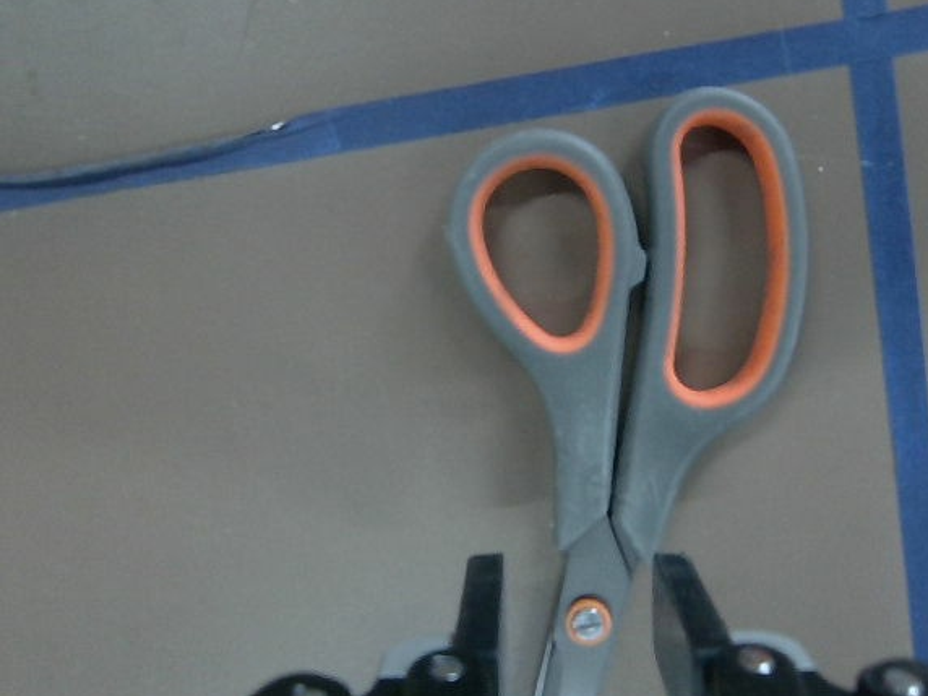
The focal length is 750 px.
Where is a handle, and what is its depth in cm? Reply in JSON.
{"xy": [675, 417], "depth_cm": 16.6}
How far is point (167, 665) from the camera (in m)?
0.18
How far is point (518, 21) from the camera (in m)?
0.17
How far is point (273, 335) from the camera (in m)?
0.17
